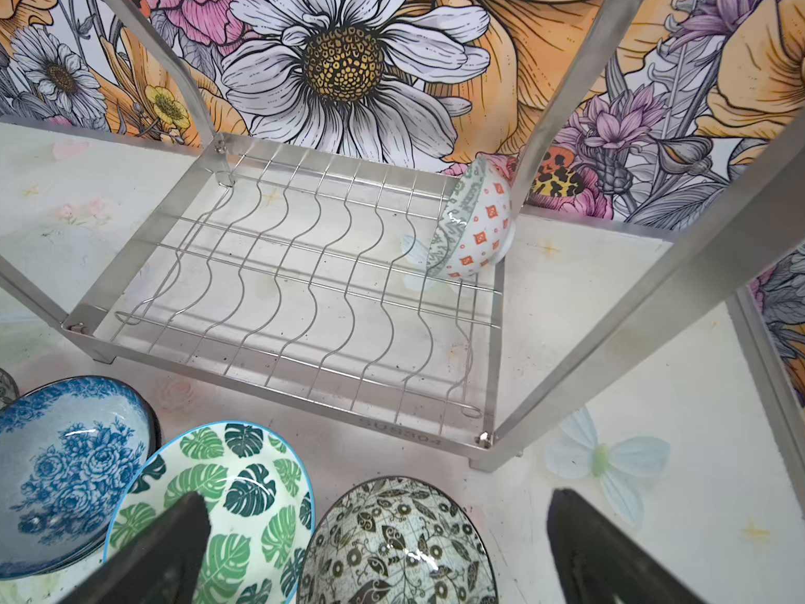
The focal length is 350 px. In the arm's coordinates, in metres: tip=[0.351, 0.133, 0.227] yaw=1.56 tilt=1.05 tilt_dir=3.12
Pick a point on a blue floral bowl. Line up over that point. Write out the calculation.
Blue floral bowl: at (39, 477)
Spot straight below the gripper: (371, 539)
Gap right in the picture ≈ -0.248 m
Gap up in the picture ≈ 0.039 m
Picture right, in the arm's axes = (cos(yaw), sin(yaw)) = (cos(1.56), sin(1.56)) = (0.011, 1.000)
Picture up, in the arm's axes = (-sin(yaw), cos(yaw)) = (-1.000, 0.011)
Move = gap right × picture right + gap up × picture up = -0.248 × (0.011, 1.000) + 0.039 × (-1.000, 0.011) = (-0.042, -0.248) m
Goal = tip + move = (0.351, 0.133) + (-0.042, -0.248) = (0.309, -0.115) m
Length of the move = √((-0.042)² + (-0.248)²) = 0.252 m
Lined up before the move (within 0.02 m)? 0.252 ≥ 0.02, so no
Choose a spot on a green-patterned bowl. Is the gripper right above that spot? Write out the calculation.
Green-patterned bowl: at (233, 462)
Spot straight below the gripper: (371, 539)
Gap right in the picture ≈ -0.106 m
Gap up in the picture ≈ 0.048 m
Picture right, in the arm's axes = (cos(yaw), sin(yaw)) = (cos(1.56), sin(1.56)) = (0.011, 1.000)
Picture up, in the arm's axes = (-sin(yaw), cos(yaw)) = (-1.000, 0.011)
Move = gap right × picture right + gap up × picture up = -0.106 × (0.011, 1.000) + 0.048 × (-1.000, 0.011) = (-0.049, -0.105) m
Goal = tip + move = (0.351, 0.133) + (-0.049, -0.105) = (0.302, 0.028) m
Length of the move = √((-0.049)² + (-0.105)²) = 0.116 m
Lined up (within 0.02 m)? 0.116 ≥ 0.02, so no
